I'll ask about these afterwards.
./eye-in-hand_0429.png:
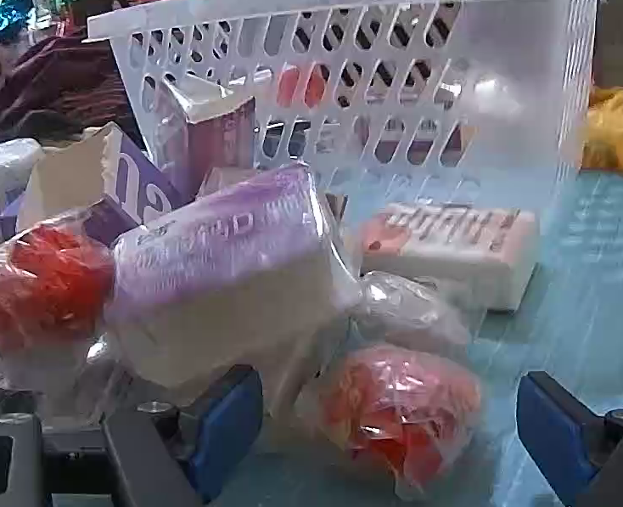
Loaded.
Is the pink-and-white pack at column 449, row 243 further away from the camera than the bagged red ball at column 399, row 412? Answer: Yes.
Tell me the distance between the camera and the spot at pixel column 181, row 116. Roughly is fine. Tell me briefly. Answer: Roughly 24 centimetres from the viewpoint.
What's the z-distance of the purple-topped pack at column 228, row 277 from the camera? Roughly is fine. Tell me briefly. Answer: Close to 15 centimetres.
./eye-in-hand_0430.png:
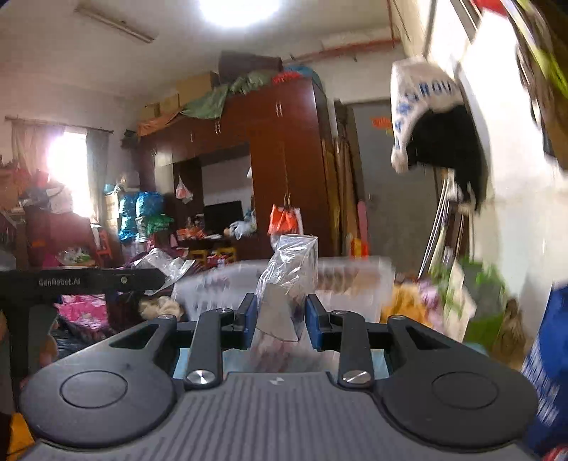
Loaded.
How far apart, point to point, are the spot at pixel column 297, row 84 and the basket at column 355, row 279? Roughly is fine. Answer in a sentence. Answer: They're about 262 centimetres apart.
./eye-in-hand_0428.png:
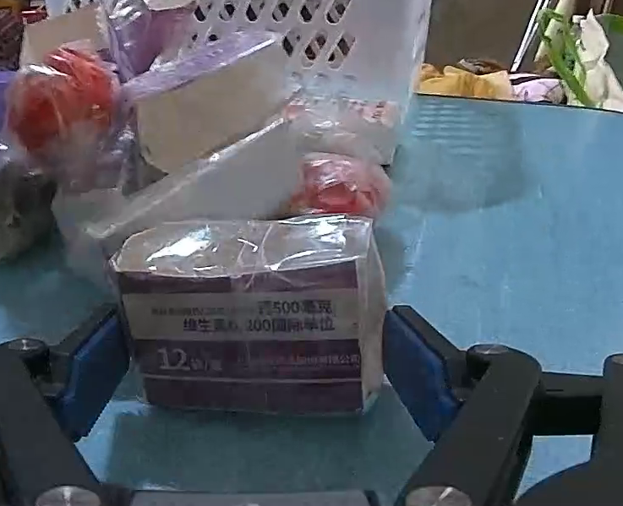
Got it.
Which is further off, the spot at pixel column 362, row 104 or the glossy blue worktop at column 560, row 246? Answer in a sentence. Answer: The spot at pixel column 362, row 104 is deeper.
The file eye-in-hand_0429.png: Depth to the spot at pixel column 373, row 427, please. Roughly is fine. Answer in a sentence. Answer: It's 14 centimetres away.
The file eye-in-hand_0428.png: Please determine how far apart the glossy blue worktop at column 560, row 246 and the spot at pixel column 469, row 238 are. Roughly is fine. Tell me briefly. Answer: Around 4 centimetres.
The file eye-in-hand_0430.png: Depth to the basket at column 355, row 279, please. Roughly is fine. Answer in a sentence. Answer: The camera is 40 centimetres from the basket at column 355, row 279.
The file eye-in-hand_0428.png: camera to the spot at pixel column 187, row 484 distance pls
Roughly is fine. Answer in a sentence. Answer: I'd say 14 centimetres.
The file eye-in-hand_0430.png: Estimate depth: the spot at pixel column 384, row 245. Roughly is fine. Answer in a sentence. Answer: It's 259 centimetres away.
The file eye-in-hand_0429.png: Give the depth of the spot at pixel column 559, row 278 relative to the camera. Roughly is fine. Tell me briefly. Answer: Maybe 25 centimetres.
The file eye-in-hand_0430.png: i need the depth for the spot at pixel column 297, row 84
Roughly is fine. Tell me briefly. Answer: Approximately 243 centimetres.
